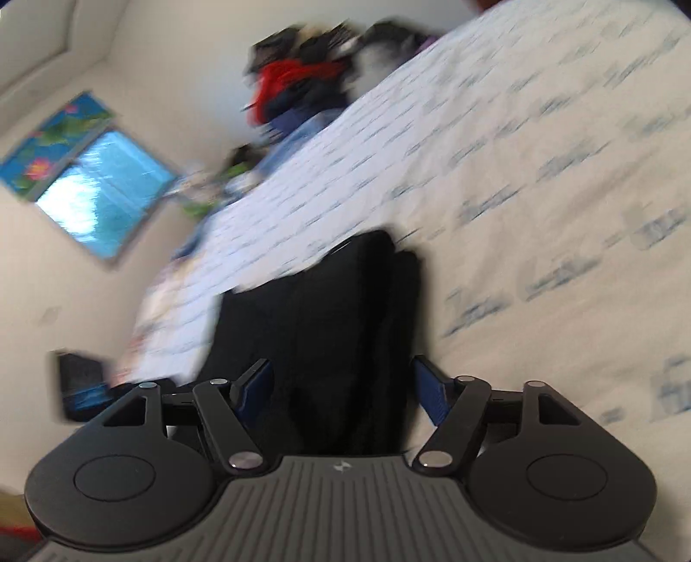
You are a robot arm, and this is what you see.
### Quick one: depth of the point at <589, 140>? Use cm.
11.3cm

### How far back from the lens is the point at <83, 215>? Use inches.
75.4in

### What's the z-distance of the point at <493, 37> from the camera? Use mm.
276mm

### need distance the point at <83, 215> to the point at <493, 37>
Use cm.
280.3cm

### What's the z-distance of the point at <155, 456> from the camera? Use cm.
5.2cm

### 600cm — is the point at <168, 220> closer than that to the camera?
yes

